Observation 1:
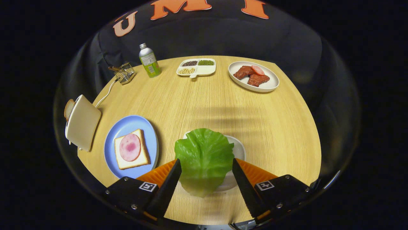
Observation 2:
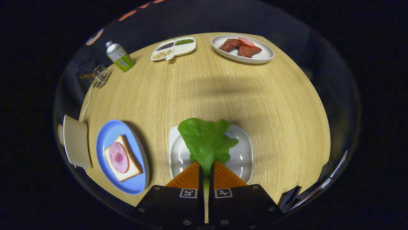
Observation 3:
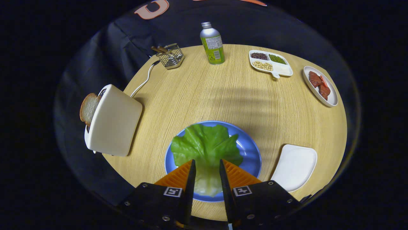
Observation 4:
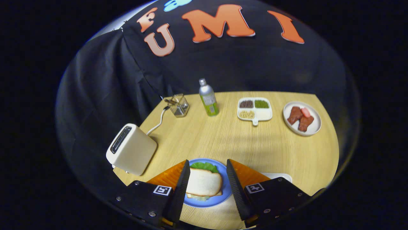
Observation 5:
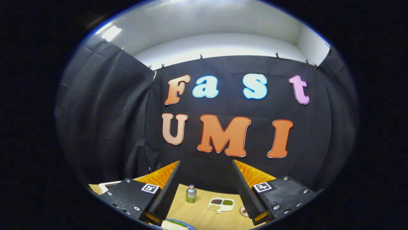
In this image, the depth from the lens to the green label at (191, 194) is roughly 39.0 cm.
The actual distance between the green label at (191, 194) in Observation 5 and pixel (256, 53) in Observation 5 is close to 160.4 cm.
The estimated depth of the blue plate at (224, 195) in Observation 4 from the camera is 20.0 cm.
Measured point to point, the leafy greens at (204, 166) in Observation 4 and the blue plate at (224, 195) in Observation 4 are 12.2 cm apart.
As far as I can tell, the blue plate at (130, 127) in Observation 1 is 26.2 cm from the camera.
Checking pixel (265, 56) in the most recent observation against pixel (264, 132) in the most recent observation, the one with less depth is pixel (264, 132) in the most recent observation.
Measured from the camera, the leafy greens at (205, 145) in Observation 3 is 20.7 cm away.
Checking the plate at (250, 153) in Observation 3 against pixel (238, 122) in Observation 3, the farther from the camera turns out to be pixel (238, 122) in Observation 3.
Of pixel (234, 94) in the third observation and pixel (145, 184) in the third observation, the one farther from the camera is pixel (234, 94) in the third observation.
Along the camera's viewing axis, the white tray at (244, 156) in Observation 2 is 16.0 cm out.
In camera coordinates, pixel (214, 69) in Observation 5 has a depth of 93.0 cm.
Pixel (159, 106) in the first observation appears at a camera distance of 31.4 cm.
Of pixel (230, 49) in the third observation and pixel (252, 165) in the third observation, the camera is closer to pixel (252, 165) in the third observation.
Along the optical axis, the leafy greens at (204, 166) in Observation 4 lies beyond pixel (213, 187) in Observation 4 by 6.8 cm.
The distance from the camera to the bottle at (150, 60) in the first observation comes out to 33.9 cm.
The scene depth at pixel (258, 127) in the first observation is 24.7 cm.
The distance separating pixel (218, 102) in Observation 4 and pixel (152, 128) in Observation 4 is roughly 40.6 cm.
